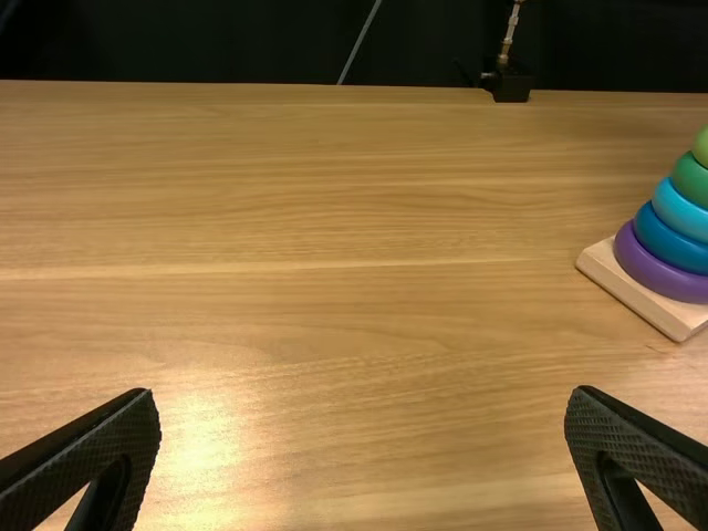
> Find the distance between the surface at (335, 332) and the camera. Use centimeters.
Estimated at 26.9 centimeters.
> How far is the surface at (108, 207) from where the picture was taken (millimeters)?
Depth: 351 millimeters.
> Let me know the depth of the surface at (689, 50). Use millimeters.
It's roughly 688 millimeters from the lens.
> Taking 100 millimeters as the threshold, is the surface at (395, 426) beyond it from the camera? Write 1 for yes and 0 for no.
1
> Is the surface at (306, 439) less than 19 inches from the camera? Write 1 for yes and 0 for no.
1
